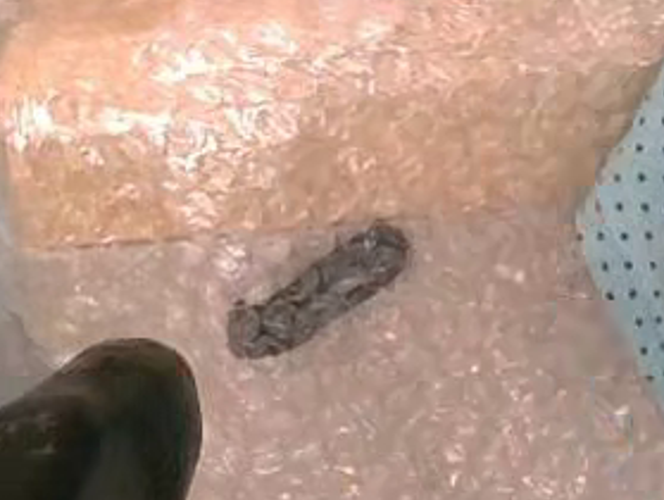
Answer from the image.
How far from the camera would you say the surface at (339,160) is? Approximately 21.8 cm
Roughly how far is the surface at (229,334) from the surface at (498,172) in the actual scene? Approximately 7.6 cm
What's the depth to the surface at (229,334)? Approximately 23.6 cm
how far away is the surface at (3,201) from the camera in this shot Approximately 23.9 cm
Depth of the surface at (596,467) from the viewer? Approximately 23.7 cm
How far back from the lens is the surface at (89,41)? Approximately 22.2 cm
Kindly provide the distance between the surface at (339,160) and the surface at (89,41). Approximately 6.1 cm
How far into the scene is the surface at (303,463), counting from the camera? Approximately 24.6 cm
